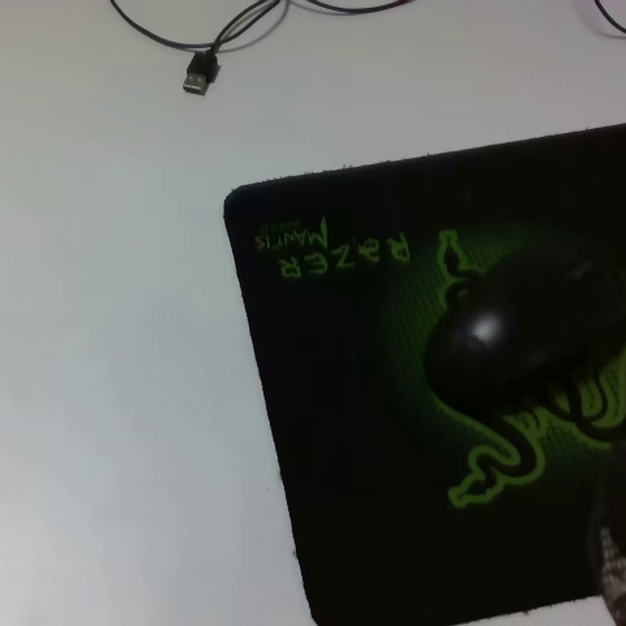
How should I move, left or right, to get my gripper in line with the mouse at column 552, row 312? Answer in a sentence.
Relative to the end effector, the mouse at column 552, row 312 falls on the right.

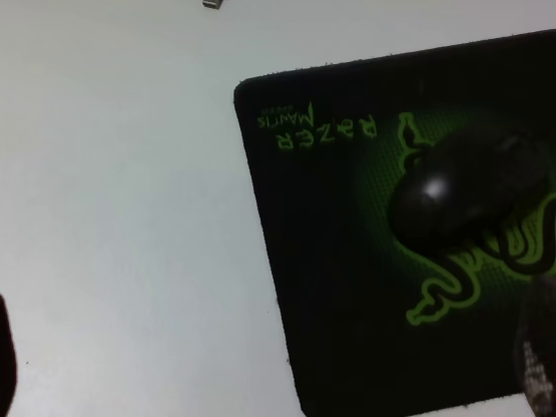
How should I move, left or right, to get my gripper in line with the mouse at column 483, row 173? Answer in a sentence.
Relative to the end effector, the mouse at column 483, row 173 falls on the right.

